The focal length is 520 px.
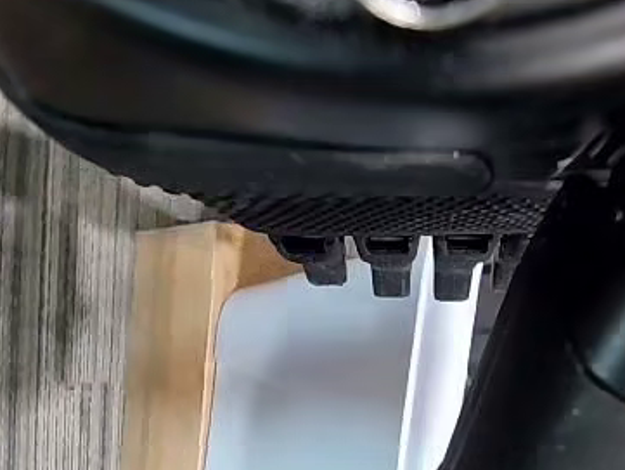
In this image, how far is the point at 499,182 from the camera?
0.068 m

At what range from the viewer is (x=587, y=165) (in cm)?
6.3

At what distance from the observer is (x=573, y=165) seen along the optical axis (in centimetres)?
6.3

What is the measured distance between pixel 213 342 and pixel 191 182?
486 mm

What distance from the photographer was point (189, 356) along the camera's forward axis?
21.98 inches

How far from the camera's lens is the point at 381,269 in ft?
0.522

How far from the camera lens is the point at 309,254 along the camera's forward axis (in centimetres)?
14.3

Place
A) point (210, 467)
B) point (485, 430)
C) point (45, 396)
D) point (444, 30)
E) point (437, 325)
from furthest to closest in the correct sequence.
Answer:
1. point (45, 396)
2. point (210, 467)
3. point (437, 325)
4. point (485, 430)
5. point (444, 30)

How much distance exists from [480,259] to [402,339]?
168 mm

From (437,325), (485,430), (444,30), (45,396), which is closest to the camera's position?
(444,30)

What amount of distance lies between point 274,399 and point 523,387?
38.3 centimetres

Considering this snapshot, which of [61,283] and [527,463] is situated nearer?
[527,463]

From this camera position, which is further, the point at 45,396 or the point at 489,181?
the point at 45,396

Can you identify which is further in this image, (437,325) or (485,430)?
(437,325)

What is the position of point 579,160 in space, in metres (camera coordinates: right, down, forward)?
(0.032, -0.009, 0.061)

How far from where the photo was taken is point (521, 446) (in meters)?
0.063

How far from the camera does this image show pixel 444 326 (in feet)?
0.894

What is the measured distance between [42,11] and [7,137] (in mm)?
619

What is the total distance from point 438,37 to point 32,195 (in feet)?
2.082

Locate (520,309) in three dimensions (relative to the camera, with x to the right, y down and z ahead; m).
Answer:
(0.028, 0.010, 0.068)

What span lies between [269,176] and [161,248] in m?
0.580

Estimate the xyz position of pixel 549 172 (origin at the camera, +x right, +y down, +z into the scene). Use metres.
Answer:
(0.030, -0.008, 0.065)

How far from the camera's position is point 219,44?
0.170ft
